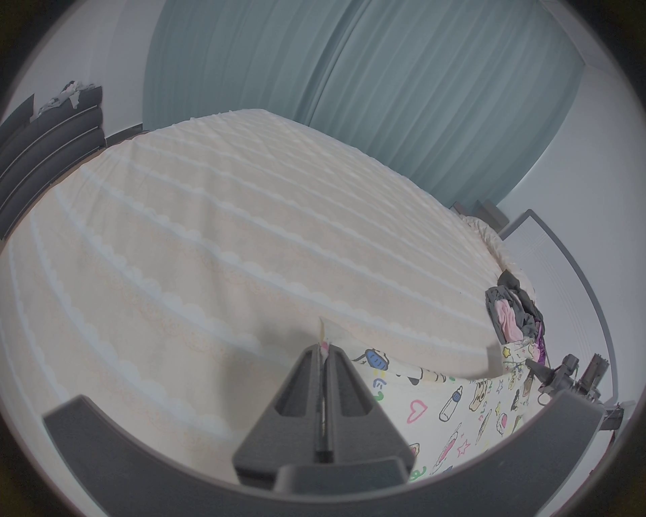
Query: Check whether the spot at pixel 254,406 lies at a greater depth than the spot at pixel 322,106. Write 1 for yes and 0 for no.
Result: 0
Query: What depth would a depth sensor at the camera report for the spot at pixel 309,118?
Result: Around 93.5 cm.
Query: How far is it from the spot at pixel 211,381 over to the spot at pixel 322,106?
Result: roughly 130.0 cm
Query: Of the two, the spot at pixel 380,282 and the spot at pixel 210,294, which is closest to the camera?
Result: The spot at pixel 210,294 is closest.
